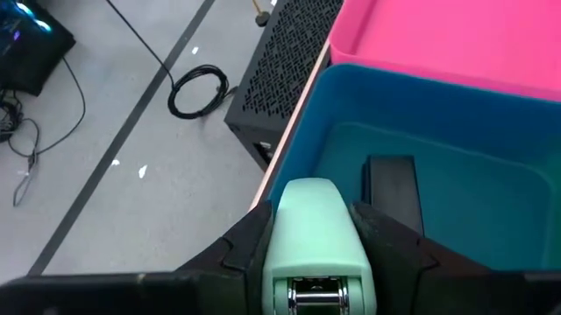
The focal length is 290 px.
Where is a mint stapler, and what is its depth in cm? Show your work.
Pixel: (313, 236)
Endpoints: (268, 246), (362, 246)
Span in pixels = 362 - 268 = 94 px
True span ~ 2.6 cm
Distance = focal length * true span / span in pixels = 290 * 2.6 / 94 = 8.0 cm
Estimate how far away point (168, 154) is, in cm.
129.9
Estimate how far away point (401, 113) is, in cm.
22.0
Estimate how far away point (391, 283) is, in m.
0.07
